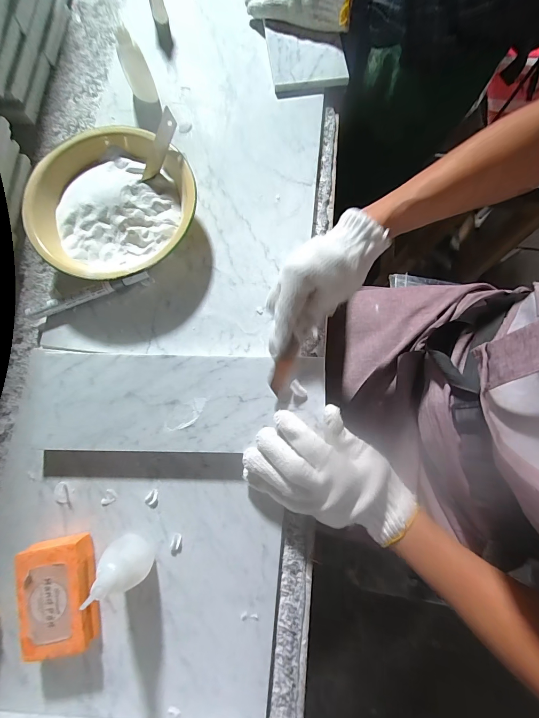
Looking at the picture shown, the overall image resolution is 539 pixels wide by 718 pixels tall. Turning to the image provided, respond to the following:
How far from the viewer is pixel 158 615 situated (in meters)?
0.32

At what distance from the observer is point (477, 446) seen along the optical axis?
304mm

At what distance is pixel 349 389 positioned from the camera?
0.45 m

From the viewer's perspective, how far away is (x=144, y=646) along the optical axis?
318 millimetres

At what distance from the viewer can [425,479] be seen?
0.38 meters

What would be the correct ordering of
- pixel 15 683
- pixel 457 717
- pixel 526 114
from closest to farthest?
pixel 526 114
pixel 15 683
pixel 457 717

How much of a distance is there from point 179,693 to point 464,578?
293 mm

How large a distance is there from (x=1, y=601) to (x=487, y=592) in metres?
0.47

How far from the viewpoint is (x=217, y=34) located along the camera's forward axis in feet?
1.53

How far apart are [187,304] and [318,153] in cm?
26.7

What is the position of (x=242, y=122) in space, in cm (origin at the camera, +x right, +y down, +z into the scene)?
(-3.8, -32.7, 43.4)

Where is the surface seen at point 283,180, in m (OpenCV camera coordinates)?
(0.018, -0.233, 0.409)

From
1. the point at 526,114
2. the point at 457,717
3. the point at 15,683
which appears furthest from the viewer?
the point at 457,717

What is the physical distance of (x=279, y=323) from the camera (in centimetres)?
31.5

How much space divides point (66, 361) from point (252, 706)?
1.308ft

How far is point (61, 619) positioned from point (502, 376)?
43.2cm

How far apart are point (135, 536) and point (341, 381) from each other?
31.6 cm

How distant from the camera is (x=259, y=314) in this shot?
0.37 m

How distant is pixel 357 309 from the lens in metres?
0.47

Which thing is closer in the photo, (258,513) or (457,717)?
(258,513)

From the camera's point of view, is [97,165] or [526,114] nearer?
[526,114]

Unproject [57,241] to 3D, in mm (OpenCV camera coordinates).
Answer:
(-254, -141, 376)
